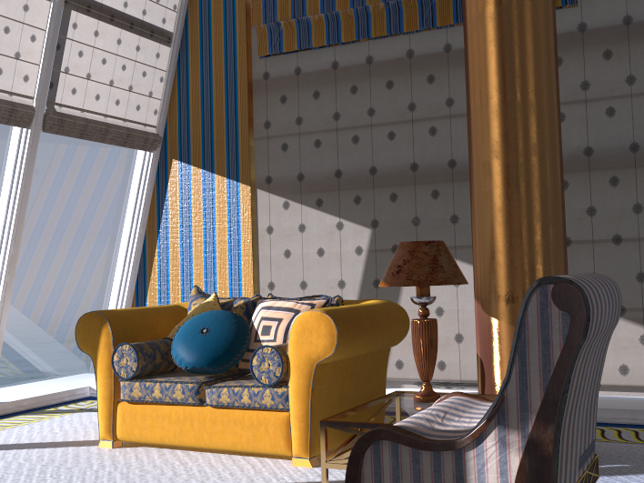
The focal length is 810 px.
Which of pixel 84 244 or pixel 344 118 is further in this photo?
pixel 84 244

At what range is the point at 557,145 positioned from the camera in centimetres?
420

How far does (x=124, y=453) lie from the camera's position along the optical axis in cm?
472

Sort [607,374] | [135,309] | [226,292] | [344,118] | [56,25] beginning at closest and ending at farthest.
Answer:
[135,309]
[607,374]
[56,25]
[344,118]
[226,292]

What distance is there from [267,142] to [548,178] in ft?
10.7

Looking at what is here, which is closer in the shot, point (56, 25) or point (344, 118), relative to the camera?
point (56, 25)

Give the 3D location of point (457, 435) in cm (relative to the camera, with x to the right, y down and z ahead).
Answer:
(42, 60, 253)

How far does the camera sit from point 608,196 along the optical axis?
5.63 meters

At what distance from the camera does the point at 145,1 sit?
22.4ft

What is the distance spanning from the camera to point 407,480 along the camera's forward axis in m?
2.50

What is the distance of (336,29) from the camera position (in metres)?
6.55

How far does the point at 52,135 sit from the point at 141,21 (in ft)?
81.8

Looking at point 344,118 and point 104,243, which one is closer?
point 344,118

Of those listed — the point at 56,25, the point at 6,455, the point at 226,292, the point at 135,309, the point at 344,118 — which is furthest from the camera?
the point at 226,292

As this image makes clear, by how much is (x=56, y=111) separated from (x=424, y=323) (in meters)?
3.68

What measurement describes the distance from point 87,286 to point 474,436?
30.4 meters

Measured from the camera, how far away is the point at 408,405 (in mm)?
10022

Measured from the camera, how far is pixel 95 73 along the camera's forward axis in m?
6.51

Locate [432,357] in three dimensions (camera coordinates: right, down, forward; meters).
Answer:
(0.54, 0.56, 3.94)

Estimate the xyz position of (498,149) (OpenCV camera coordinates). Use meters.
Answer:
(0.92, -0.48, 4.16)

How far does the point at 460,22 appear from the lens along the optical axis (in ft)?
20.0

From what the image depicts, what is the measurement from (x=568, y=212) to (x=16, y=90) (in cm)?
408

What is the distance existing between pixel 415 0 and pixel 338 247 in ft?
6.71
